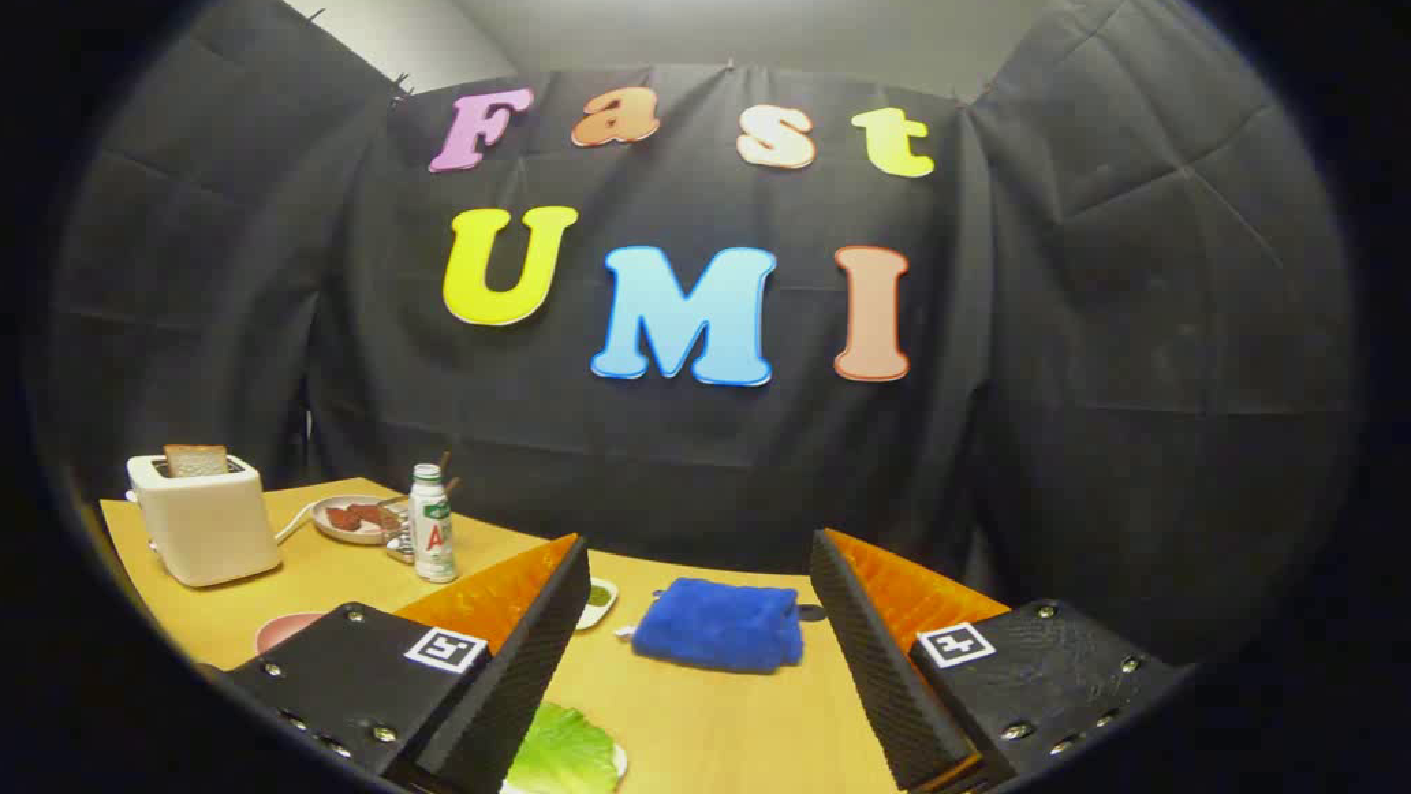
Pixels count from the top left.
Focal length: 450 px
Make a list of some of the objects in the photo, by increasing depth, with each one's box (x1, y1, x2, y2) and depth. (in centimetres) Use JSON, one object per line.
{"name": "blue cloth", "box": [631, 578, 802, 672], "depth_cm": 42.7}
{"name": "white bottle", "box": [408, 463, 456, 584], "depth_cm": 48.9}
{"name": "colorful letter", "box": [835, 246, 910, 383], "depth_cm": 80.4}
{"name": "colorful letter", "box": [591, 246, 776, 387], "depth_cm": 84.5}
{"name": "colorful letter", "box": [851, 108, 934, 178], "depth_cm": 85.1}
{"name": "colorful letter", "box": [736, 105, 815, 169], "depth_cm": 88.0}
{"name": "colorful letter", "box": [443, 206, 578, 325], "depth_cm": 88.9}
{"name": "colorful letter", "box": [571, 87, 660, 148], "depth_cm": 92.8}
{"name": "colorful letter", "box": [429, 87, 534, 172], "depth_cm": 95.0}

